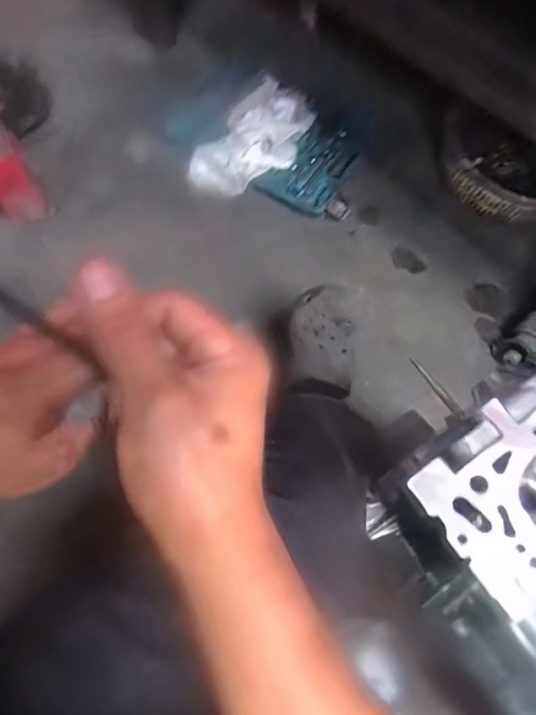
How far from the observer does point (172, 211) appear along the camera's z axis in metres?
0.946

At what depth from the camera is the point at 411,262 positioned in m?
0.898

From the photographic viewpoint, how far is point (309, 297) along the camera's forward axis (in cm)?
63.1

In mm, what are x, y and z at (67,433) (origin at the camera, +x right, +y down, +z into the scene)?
(-102, 39, 242)

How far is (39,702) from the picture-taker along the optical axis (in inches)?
11.74

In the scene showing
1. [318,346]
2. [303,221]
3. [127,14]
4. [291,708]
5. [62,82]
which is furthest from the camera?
[127,14]

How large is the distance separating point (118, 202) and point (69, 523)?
610mm

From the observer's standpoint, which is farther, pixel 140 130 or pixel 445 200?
pixel 140 130

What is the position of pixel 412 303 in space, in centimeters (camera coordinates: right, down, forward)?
(26.3, -9.7, 86.1)

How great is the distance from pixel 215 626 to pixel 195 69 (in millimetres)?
1164

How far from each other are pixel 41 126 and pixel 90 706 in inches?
42.51

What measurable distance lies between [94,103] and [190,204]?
0.378 meters

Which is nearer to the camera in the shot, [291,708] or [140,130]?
[291,708]

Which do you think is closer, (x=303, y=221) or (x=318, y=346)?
(x=318, y=346)

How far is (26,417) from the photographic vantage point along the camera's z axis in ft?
0.751

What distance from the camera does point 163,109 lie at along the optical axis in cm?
103.9

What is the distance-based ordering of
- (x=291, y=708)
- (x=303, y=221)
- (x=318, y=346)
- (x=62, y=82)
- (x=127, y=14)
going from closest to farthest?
1. (x=291, y=708)
2. (x=318, y=346)
3. (x=303, y=221)
4. (x=62, y=82)
5. (x=127, y=14)

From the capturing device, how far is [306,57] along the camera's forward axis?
1071 mm

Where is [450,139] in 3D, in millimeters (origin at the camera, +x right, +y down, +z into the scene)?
(345, -412, 899)

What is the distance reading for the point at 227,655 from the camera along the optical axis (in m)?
0.176

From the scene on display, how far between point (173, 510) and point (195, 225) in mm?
828

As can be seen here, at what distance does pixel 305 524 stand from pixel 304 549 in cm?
1.9

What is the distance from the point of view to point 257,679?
0.566ft
